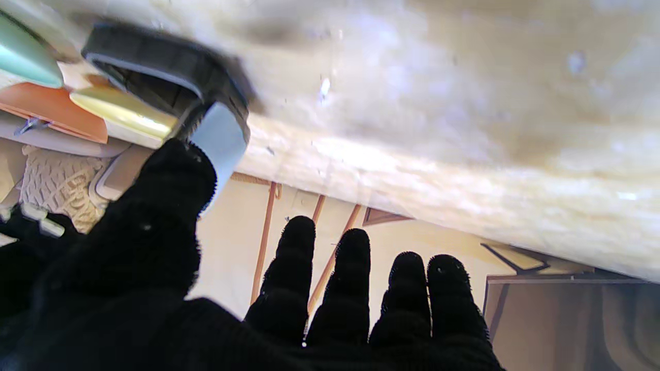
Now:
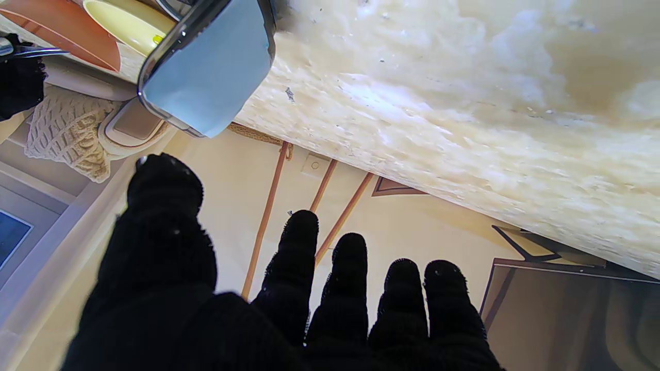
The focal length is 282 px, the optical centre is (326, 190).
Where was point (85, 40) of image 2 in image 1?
[73, 120]
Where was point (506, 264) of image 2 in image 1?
[499, 280]
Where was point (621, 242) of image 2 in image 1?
[599, 253]
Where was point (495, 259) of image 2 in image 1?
[488, 277]
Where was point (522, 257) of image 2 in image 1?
[513, 272]
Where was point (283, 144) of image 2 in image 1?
[272, 184]
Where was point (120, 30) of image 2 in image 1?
[108, 113]
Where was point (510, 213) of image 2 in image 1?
[496, 232]
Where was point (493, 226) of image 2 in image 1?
[482, 244]
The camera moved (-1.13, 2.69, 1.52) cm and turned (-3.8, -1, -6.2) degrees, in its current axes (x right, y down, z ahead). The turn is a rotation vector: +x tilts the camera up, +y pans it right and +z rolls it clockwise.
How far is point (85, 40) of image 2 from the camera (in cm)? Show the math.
Match in image 1: (73, 120)
Lens distortion: small
Corrected for the turn = (73, 120) rotated by (3.8, 1, 6.2) degrees = (86, 74)
Shift in y = 74 - 40 = 34 px
Pixels from centre = 74 - 190 = -116 px
Depth = (focal length × move down - pixels from centre × move ahead) / shift = (282 × 2.69 - (-116) × 1.52) / 34 = (758.58 - (-176.32)) / 34 = 934.9 / 34 = 27.5 cm
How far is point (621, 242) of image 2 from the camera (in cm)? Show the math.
Match in image 1: (599, 253)
Lens distortion: small
Corrected for the turn = (599, 253) rotated by (3.8, 1, 6.2) degrees = (597, 264)
Shift in x = 597 - 621 = -24 px
Pixels from centre = 597 - 326 = 271 px
Depth = (focal length × move right - pixels from centre × move ahead) / shift = (282 × (-1.13) - 271 × 1.52) / (-24) = (-318.66 - 411.92) / (-24) = -730.58 / (-24) = 30.4 cm
